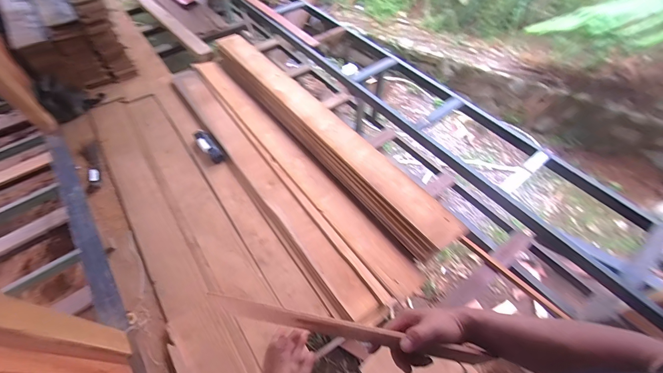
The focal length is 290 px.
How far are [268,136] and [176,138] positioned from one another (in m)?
0.608

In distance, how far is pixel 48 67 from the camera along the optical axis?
75.39 inches

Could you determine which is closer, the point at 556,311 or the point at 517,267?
the point at 556,311

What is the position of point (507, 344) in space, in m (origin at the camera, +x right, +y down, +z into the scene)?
(0.246, 0.221, 0.409)

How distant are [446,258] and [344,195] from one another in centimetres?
111.4

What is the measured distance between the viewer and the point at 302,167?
167.8 centimetres

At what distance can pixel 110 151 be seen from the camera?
1.821m

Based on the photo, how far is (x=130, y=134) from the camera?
1.927 m

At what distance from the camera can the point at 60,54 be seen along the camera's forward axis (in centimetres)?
192.4

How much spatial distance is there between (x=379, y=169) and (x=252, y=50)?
130.1 centimetres

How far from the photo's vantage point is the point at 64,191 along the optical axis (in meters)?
1.535

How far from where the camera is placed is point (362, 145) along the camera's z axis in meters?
1.597

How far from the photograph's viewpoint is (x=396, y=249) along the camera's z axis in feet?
4.677

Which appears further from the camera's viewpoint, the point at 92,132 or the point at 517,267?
the point at 92,132

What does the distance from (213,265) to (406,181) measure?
3.529 ft

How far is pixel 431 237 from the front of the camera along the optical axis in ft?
4.350

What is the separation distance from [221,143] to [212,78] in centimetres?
67.5

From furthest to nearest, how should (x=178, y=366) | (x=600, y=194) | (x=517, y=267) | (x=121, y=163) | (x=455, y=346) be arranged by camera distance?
(x=121, y=163), (x=517, y=267), (x=600, y=194), (x=178, y=366), (x=455, y=346)

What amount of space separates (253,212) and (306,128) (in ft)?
1.875

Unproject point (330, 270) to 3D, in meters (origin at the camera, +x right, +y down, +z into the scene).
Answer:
(-0.005, 0.391, 1.358)

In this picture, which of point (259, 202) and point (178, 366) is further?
point (259, 202)

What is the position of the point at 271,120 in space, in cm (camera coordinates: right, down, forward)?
(-39.1, -42.5, 189.3)

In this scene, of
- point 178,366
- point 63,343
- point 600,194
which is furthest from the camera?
point 600,194
